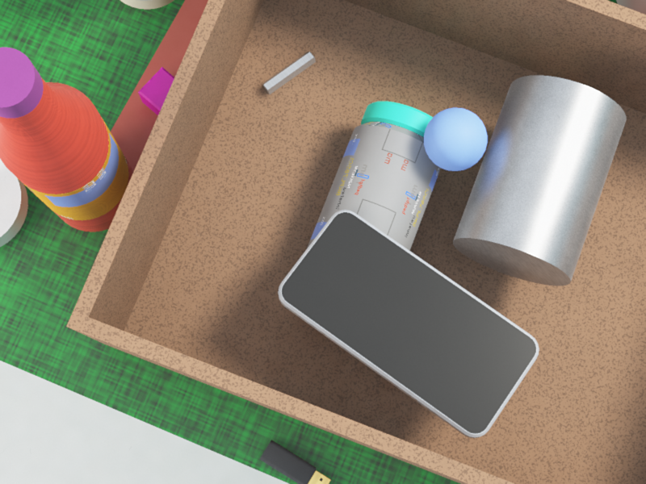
**Compute the depth of the bottle at column 59, row 146 in camera coordinates. In m, please. Tell me briefly.**
Estimated at 0.546 m.

**What depth would a depth sensor at the camera report for the ball at column 455, row 139, in m? Tell me briefly.**
Estimated at 0.629 m.

**What distance is the mug at column 541, row 180 from the camera at, in m? Tell me briefly.**
0.615 m.

**Depth-wise, how much farther is the surface at column 3, row 461 than the surface at column 505, row 247, in m? Tell me briefly.**
Close to 0.938 m.

**What distance separates the surface at column 203, row 340 from the camera, in m? Tell me briefly.**
0.692 m, roughly.

